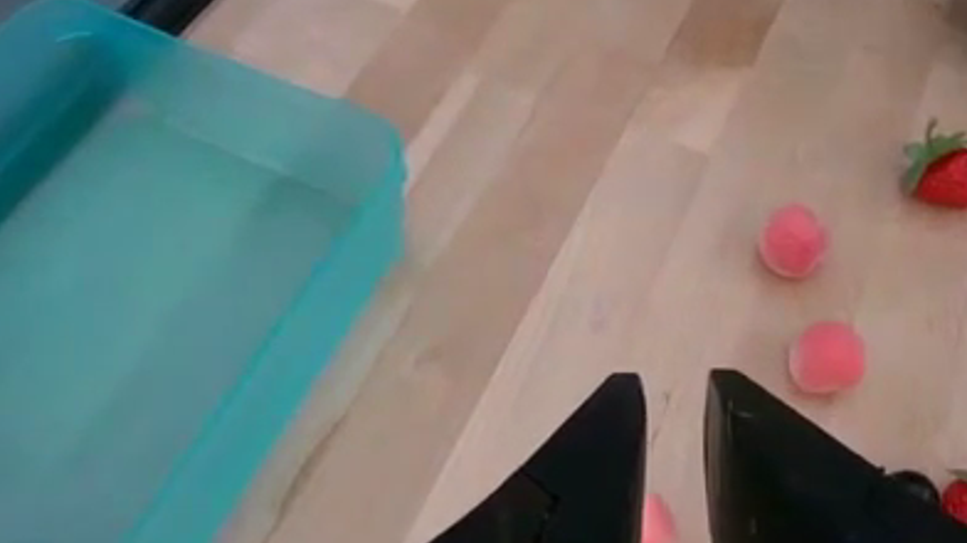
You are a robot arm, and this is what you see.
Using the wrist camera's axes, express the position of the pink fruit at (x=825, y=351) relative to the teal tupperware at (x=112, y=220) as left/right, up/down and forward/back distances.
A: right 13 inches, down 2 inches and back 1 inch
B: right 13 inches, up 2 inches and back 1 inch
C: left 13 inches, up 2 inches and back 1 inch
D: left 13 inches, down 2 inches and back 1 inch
A
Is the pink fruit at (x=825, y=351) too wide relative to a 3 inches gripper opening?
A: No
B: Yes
A
